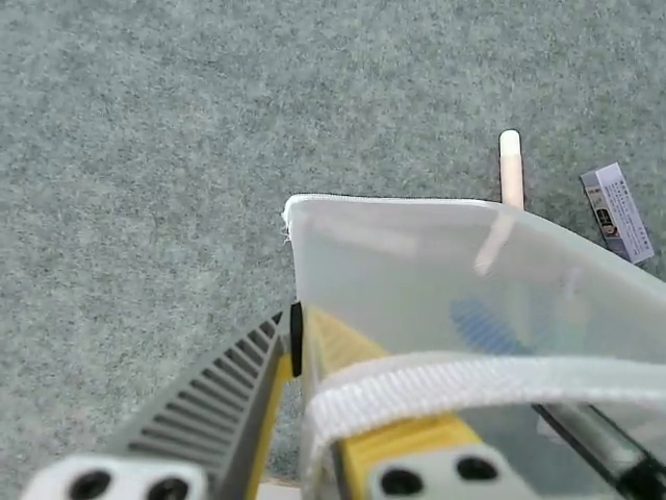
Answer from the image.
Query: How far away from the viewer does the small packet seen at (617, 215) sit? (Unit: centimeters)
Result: About 28.5 centimeters
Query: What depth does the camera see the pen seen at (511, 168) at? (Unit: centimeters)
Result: About 28.2 centimeters
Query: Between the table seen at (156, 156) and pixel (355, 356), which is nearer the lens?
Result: Pixel (355, 356)
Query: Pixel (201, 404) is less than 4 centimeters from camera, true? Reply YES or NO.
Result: NO
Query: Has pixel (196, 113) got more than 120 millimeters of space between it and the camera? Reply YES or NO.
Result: YES
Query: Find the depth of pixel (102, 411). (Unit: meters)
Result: About 0.263 meters
